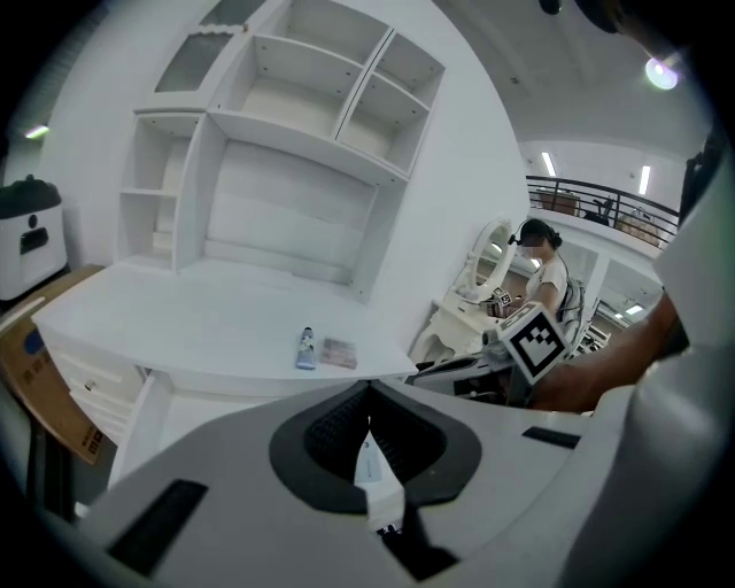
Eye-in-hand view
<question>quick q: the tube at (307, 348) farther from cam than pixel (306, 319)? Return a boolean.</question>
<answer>false</answer>
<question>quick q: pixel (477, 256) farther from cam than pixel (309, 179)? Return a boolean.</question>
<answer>true</answer>
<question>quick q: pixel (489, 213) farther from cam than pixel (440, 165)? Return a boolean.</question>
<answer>true</answer>
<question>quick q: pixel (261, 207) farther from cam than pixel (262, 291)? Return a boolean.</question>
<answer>true</answer>
